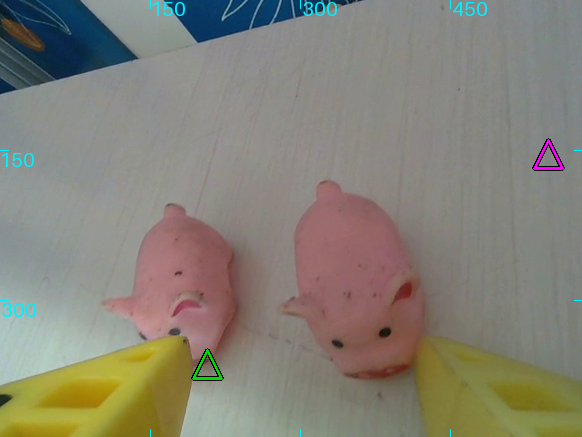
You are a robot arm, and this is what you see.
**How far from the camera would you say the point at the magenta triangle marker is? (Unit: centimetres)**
10.6 cm.

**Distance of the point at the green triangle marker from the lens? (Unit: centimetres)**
12.5 cm.

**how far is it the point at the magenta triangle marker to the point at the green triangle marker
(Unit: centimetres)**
12.0 cm.

